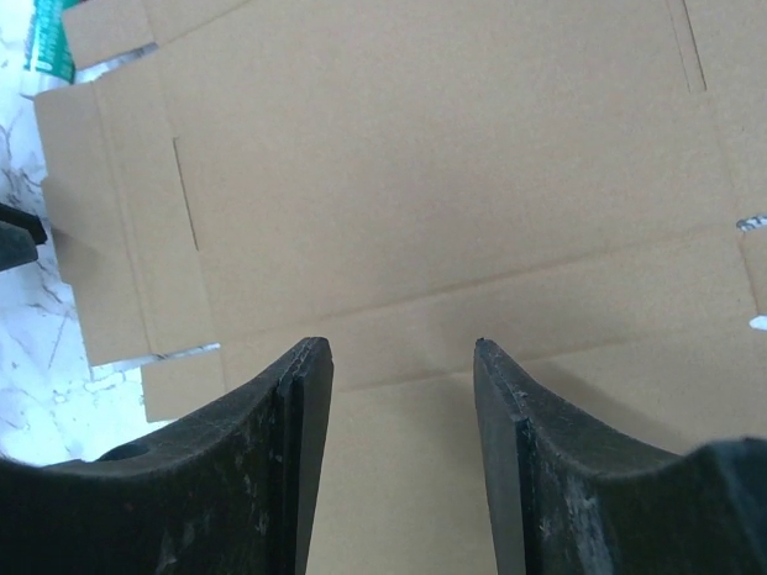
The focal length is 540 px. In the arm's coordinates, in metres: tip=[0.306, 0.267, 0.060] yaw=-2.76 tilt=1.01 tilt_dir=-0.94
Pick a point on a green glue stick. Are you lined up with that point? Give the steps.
Green glue stick: at (51, 63)
Going straight down, the gripper lands at: (452, 345)
Error right in the picture ≈ -0.195 m
Error up in the picture ≈ 0.134 m
Picture right, in the arm's axes = (cos(yaw), sin(yaw)) = (cos(-2.76), sin(-2.76)) = (-0.928, -0.372)
Picture up, in the arm's axes = (-sin(yaw), cos(yaw)) = (0.372, -0.928)
Move = error right × picture right + error up × picture up = -0.195 × (-0.928, -0.372) + 0.134 × (0.372, -0.928) = (0.231, -0.052) m
New position = tip + move = (0.306, 0.267) + (0.231, -0.052) = (0.537, 0.215) m
Distance to move = √(0.231² + (-0.052)²) = 0.237 m
Lined up (within 0.02 m)? 0.237 ≥ 0.02, so no
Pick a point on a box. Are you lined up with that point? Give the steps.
Box: at (403, 168)
Going straight down, the gripper lands at: (452, 345)
Error right in the picture ≈ -0.017 m
Error up in the picture ≈ 0.065 m
Picture right, in the arm's axes = (cos(yaw), sin(yaw)) = (cos(-2.76), sin(-2.76)) = (-0.928, -0.372)
Picture up, in the arm's axes = (-sin(yaw), cos(yaw)) = (0.372, -0.928)
Move = error right × picture right + error up × picture up = -0.017 × (-0.928, -0.372) + 0.065 × (0.372, -0.928) = (0.040, -0.054) m
New position = tip + move = (0.306, 0.267) + (0.040, -0.054) = (0.346, 0.213) m
Distance to move = √(0.040² + (-0.054)²) = 0.067 m
Lined up (within 0.02 m)? 0.067 ≥ 0.02, so no
